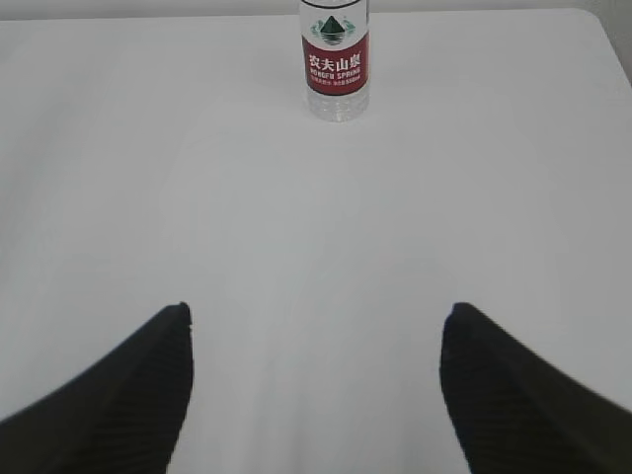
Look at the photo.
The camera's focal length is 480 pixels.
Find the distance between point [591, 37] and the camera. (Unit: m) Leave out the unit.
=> 0.557
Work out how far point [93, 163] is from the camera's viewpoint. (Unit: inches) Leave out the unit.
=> 19.1
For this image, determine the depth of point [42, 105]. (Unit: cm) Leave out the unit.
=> 54.9
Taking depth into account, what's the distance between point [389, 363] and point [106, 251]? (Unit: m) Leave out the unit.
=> 0.255
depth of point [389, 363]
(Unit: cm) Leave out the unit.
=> 34.1
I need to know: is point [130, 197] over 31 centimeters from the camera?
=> Yes.
